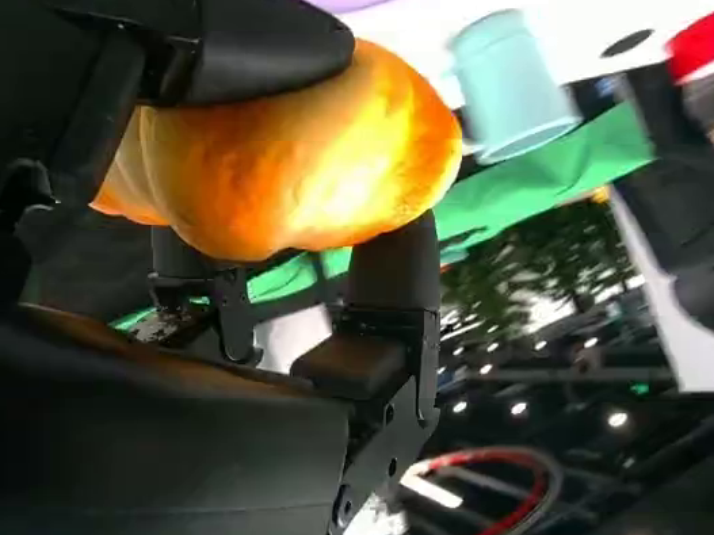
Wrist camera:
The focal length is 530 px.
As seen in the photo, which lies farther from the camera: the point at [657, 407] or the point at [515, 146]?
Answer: The point at [657, 407]
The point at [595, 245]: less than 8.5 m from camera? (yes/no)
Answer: Yes
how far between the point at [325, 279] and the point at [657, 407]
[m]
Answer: 4.9 m
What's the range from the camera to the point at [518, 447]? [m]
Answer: 5.0 m
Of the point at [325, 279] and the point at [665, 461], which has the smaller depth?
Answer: The point at [325, 279]
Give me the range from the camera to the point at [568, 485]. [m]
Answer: 4.1 m
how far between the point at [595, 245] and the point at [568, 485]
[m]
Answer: 1.9 m
